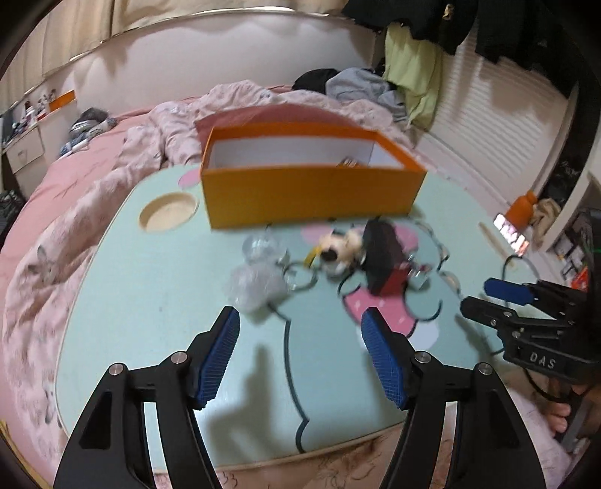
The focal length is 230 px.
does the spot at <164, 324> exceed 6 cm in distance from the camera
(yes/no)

Yes

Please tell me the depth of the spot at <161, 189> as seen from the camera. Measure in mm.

268 mm

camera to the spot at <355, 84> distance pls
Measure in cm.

89.7 cm

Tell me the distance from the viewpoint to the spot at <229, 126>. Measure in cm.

25.5 cm

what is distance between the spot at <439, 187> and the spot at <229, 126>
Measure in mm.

354 mm

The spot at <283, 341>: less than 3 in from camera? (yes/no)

No

